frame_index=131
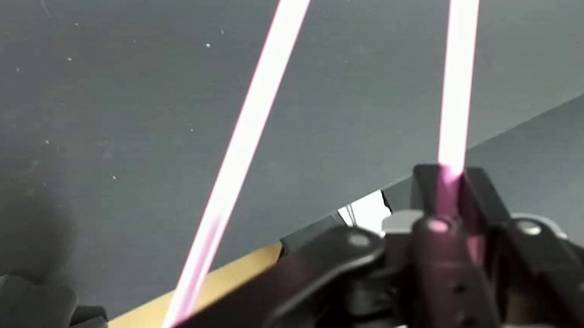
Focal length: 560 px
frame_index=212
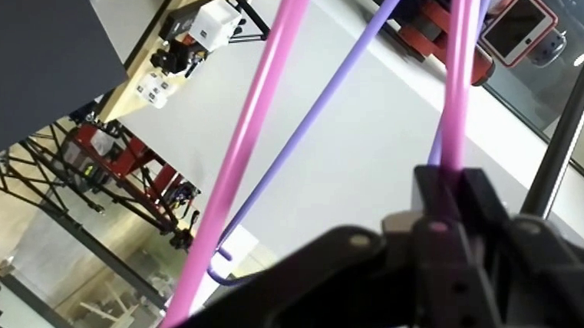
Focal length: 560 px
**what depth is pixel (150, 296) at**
around 411.5 cm

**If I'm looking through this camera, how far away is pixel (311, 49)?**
around 219.6 cm

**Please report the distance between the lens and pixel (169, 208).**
around 325.4 cm

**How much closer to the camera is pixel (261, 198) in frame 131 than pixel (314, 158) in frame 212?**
181.0 cm

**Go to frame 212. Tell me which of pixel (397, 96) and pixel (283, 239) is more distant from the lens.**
pixel (283, 239)

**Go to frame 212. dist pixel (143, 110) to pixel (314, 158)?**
around 78.5 cm

